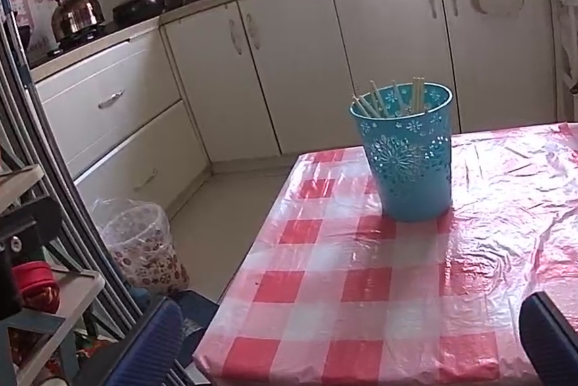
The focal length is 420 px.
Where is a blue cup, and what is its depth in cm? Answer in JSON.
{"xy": [410, 164], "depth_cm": 50.5}
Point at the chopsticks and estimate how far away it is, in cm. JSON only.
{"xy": [418, 95], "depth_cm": 56.4}
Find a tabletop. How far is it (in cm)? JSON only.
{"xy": [420, 307], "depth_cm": 42.1}
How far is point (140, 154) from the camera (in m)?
1.405
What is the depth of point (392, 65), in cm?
142.5
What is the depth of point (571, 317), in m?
0.348
